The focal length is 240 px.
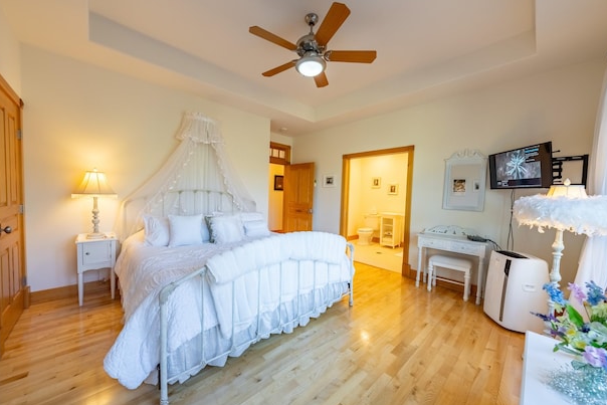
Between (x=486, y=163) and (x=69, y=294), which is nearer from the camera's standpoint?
(x=69, y=294)

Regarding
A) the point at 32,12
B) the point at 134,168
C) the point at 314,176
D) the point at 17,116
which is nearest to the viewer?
the point at 32,12

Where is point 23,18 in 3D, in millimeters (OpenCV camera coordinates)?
(-2464, -1613, 2103)

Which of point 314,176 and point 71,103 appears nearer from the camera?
point 71,103

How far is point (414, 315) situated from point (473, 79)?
2903mm

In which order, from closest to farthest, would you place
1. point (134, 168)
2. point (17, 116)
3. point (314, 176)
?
point (17, 116), point (134, 168), point (314, 176)

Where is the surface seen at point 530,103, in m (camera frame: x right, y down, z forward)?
(2.68, -1.18, 3.01)

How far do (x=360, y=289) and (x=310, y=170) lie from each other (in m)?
2.90

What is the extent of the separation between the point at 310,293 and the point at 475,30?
3152mm

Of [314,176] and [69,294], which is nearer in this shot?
[69,294]

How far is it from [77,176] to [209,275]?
2.52m

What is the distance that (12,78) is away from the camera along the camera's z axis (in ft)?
7.39

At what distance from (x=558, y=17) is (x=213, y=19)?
9.84ft

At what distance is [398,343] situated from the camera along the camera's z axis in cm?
222

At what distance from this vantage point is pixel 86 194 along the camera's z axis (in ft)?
8.54

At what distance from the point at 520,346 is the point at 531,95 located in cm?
277

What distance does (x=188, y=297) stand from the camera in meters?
1.55

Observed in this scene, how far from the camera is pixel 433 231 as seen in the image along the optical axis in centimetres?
379

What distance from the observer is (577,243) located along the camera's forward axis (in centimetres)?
271

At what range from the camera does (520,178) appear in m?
2.90

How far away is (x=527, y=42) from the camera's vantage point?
2.59 metres

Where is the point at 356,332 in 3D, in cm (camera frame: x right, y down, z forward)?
(51, 126, 237)

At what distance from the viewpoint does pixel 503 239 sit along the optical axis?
126 inches
